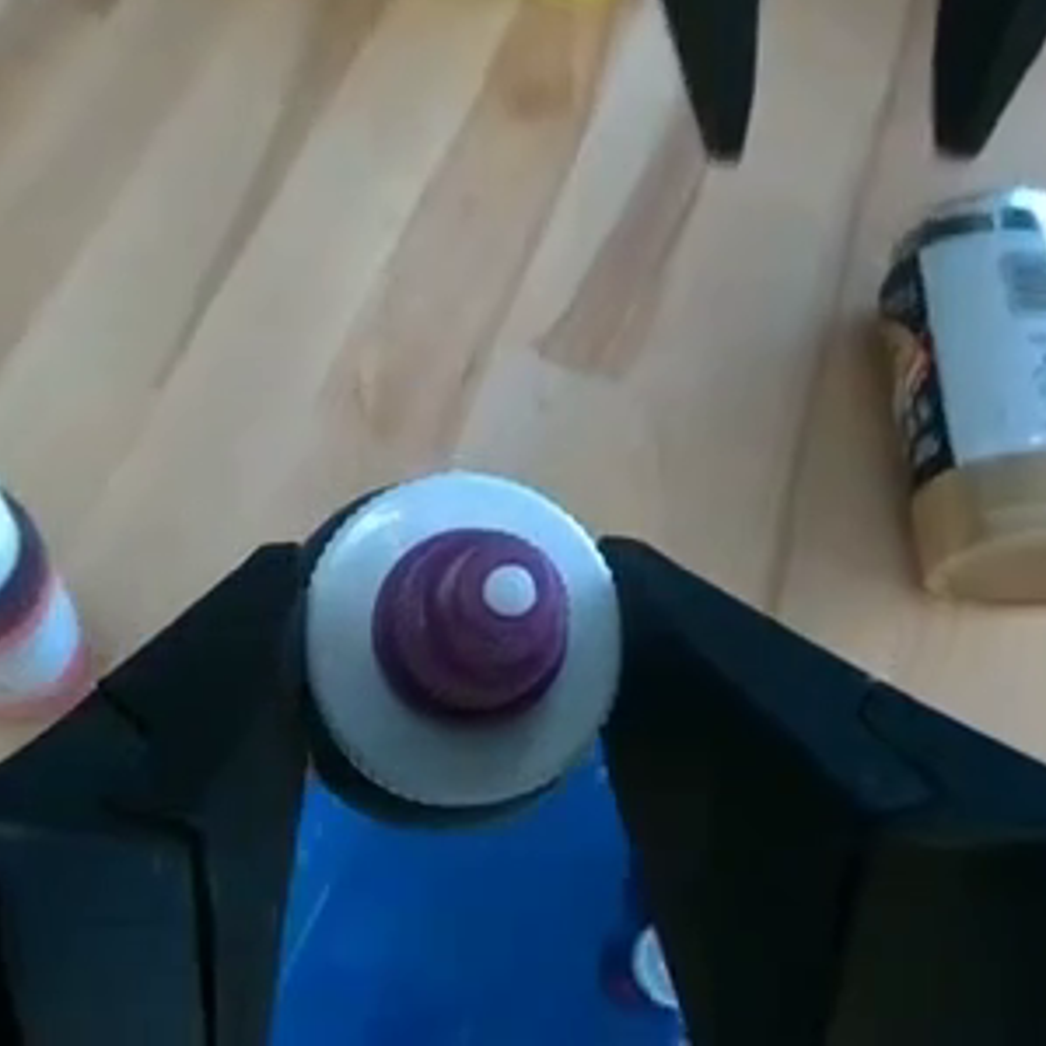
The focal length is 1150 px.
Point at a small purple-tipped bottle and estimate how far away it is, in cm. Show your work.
Location: (456, 617)
Edges: (461, 474), (461, 806)
Apparent size = 806 − 474 = 332 px
Physical size ≈ 2.8 cm
Distance = focal length × physical size / apparent size = 1150 × 2.8 / 332 = 9.7 cm
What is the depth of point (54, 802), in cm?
6.1
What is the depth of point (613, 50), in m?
0.428
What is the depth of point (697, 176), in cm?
40.2
